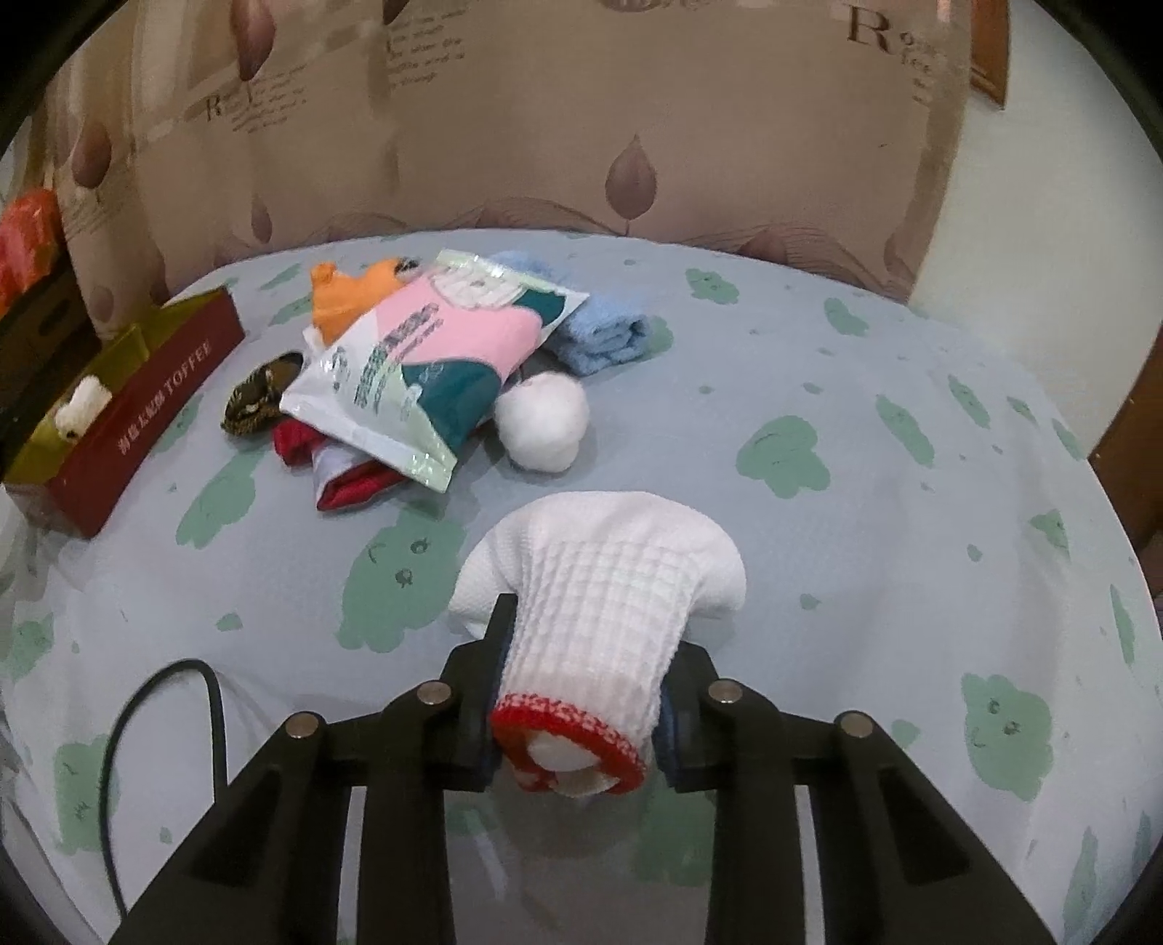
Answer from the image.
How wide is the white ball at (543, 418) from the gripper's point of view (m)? approximately 0.037 m
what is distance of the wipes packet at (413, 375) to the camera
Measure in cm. approximately 15.6 cm
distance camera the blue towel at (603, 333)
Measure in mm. approximately 224 mm
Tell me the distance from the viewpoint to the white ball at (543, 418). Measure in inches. approximately 6.7 in
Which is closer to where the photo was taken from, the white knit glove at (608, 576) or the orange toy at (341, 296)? the white knit glove
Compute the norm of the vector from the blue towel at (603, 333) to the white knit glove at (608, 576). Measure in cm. approximately 16.7 cm
